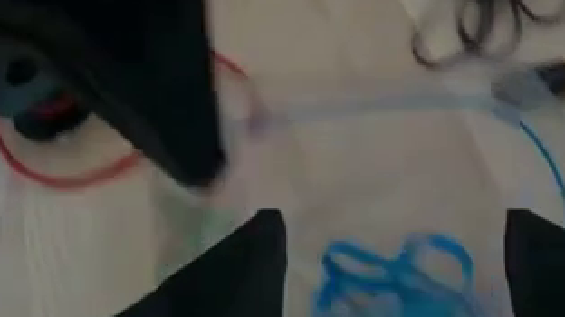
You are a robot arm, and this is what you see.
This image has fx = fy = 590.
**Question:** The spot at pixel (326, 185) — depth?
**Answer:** 12.3 in.

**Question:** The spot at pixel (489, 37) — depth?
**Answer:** 12.4 in.

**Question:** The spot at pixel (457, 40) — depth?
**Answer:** 12.6 in.

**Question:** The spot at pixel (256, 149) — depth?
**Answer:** 13.2 in.

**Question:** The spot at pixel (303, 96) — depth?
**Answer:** 13.4 in.

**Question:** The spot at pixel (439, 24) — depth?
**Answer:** 12.9 in.

